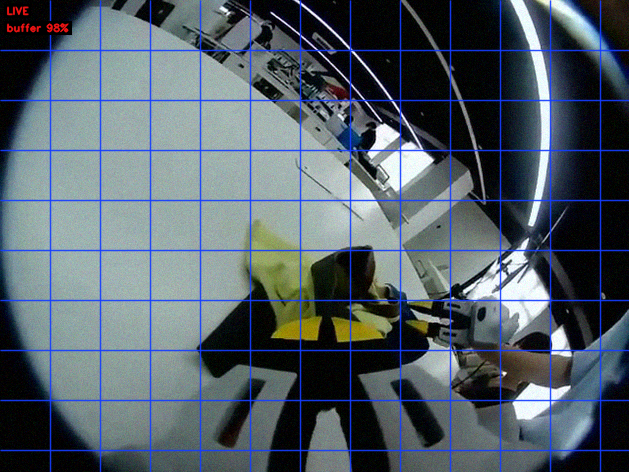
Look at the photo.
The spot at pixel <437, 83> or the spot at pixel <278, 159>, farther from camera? The spot at pixel <437, 83>.
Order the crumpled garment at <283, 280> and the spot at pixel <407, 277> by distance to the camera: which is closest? The crumpled garment at <283, 280>.
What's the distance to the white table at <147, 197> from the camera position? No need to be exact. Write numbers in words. Thirteen centimetres.
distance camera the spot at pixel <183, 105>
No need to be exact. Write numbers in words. Twenty-four centimetres.
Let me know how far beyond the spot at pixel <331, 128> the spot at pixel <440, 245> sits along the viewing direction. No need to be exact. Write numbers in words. One hundred eighty-five centimetres.
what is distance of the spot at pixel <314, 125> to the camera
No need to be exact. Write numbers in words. Two hundred seventeen centimetres.
